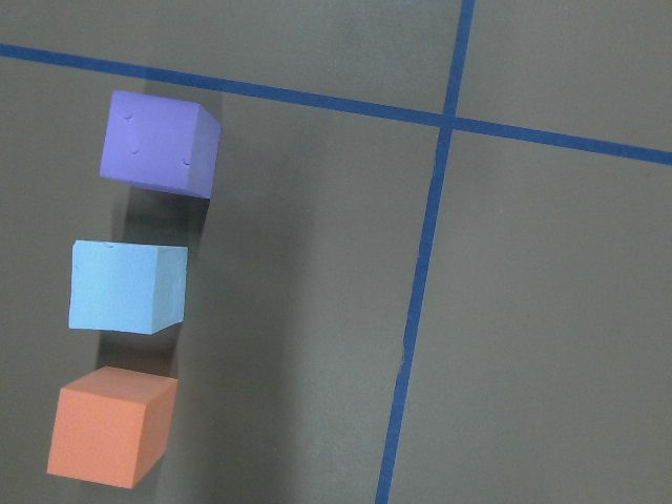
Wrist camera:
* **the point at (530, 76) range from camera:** 0.390m.
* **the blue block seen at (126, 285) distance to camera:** 0.311m.
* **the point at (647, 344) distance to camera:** 0.391m.
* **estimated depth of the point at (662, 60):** 0.389m.
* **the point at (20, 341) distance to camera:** 0.394m.
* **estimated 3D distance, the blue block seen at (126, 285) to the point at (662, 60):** 0.442m.
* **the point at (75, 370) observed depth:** 0.394m.
